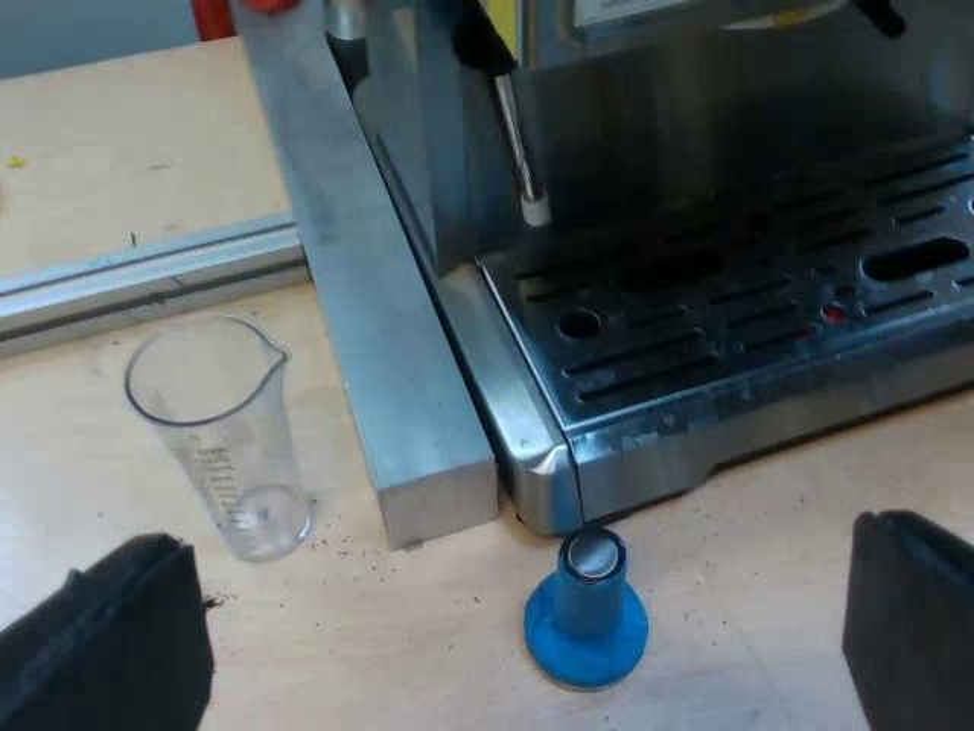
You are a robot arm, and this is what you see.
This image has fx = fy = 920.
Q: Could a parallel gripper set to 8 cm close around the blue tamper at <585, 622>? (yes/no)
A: Yes
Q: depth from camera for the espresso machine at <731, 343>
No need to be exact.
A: ~40 cm
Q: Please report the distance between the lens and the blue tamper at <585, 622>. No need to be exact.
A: ~34 cm
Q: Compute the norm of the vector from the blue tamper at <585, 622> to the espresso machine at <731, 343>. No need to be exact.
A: ~14 cm
